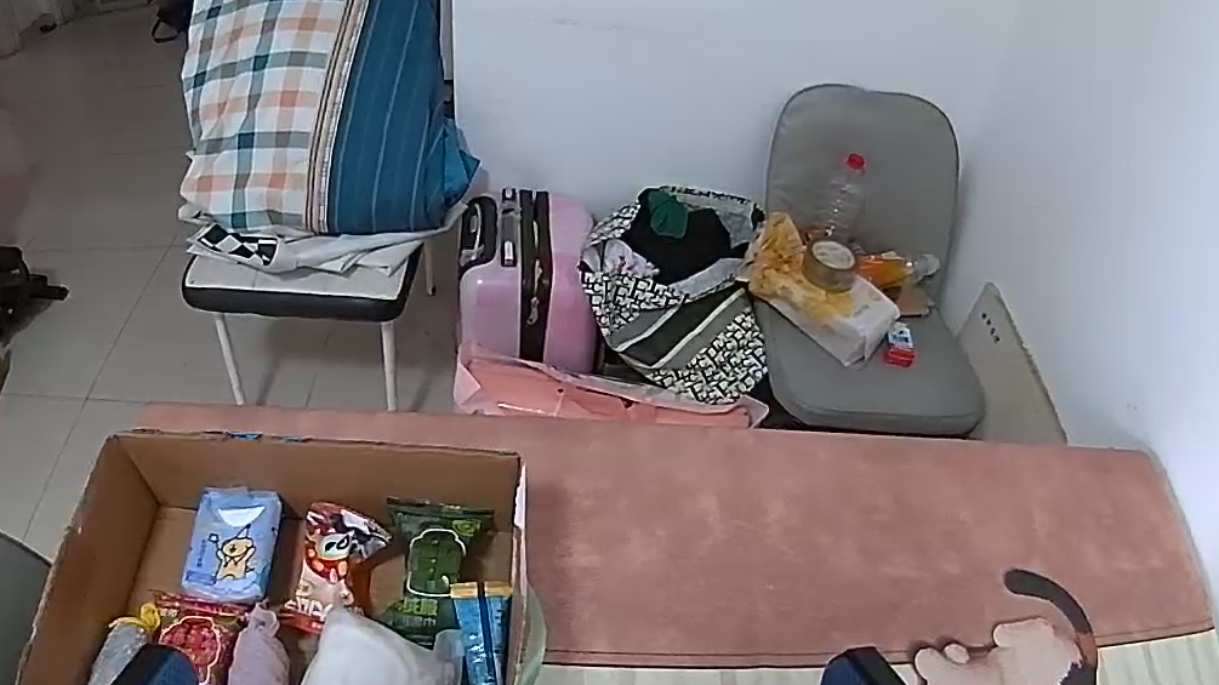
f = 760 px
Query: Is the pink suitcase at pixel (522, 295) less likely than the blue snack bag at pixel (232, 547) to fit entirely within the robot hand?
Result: Yes.
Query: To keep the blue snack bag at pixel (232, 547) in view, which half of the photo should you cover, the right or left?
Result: Right.
